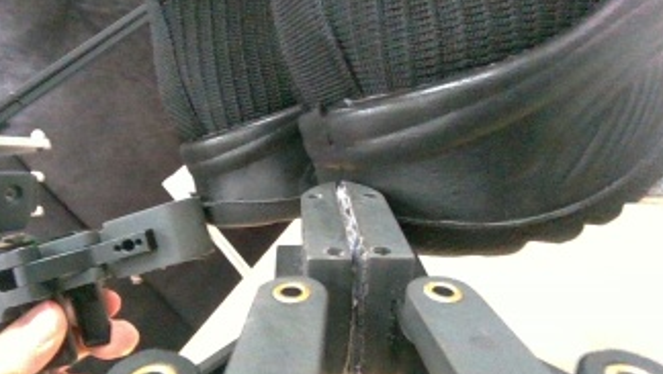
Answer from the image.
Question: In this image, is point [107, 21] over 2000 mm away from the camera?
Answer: No.

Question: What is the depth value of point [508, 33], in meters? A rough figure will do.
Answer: It's 0.11 m away.

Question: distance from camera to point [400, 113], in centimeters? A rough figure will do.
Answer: Roughly 12 cm from the viewpoint.

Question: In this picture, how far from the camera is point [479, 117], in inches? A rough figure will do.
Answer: It's roughly 5 in from the lens.

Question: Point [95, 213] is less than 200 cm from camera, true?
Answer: Yes.

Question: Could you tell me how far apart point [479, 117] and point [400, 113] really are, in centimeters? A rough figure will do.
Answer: Roughly 2 cm.

